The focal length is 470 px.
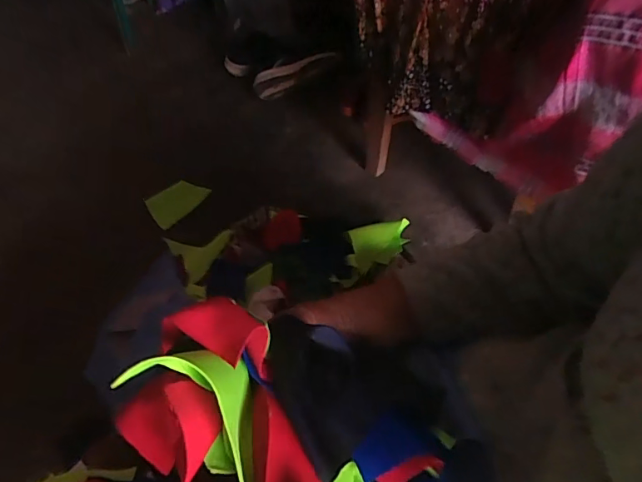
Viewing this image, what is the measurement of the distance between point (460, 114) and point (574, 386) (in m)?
0.554

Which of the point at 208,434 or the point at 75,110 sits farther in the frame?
the point at 75,110

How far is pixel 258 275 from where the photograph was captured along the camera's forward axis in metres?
0.845

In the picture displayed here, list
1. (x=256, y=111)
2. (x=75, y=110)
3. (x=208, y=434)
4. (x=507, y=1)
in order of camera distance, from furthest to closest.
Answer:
(x=256, y=111)
(x=75, y=110)
(x=507, y=1)
(x=208, y=434)

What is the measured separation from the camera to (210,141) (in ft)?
3.736

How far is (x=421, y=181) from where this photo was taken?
1068 mm

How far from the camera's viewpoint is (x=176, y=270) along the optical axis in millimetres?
953

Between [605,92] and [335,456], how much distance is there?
0.490 metres

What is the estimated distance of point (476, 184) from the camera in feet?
3.467

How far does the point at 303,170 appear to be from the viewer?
1139 millimetres

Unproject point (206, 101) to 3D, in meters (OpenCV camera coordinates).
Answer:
(-0.368, -0.452, 1.480)

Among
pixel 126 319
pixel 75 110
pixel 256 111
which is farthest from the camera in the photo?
pixel 256 111

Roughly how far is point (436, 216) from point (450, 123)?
285mm

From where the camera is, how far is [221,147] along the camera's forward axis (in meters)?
1.141

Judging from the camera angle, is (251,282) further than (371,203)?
No

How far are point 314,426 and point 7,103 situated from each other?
1.469m

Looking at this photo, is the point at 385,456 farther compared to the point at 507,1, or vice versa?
the point at 507,1

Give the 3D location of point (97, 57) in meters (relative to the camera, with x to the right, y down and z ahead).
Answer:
(-0.742, -0.609, 1.511)

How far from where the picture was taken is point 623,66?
1.605 ft

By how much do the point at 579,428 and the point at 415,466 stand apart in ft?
0.337

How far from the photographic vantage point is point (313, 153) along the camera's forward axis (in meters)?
1.149

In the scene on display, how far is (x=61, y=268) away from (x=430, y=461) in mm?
920

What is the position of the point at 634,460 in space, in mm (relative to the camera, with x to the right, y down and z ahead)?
(147, 103, 231)
